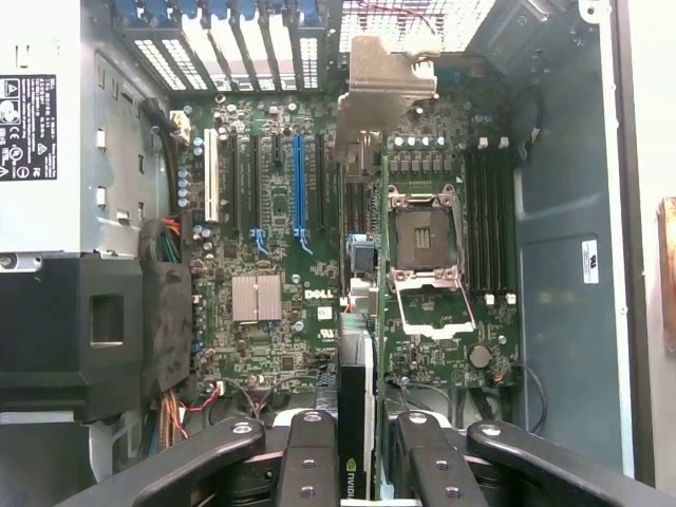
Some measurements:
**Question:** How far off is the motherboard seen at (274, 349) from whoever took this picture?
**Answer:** 39.0 centimeters

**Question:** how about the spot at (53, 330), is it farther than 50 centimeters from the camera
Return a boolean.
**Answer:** false

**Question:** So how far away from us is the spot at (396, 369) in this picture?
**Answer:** 39.2 centimeters

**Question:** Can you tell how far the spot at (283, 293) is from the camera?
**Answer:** 39.2 centimeters

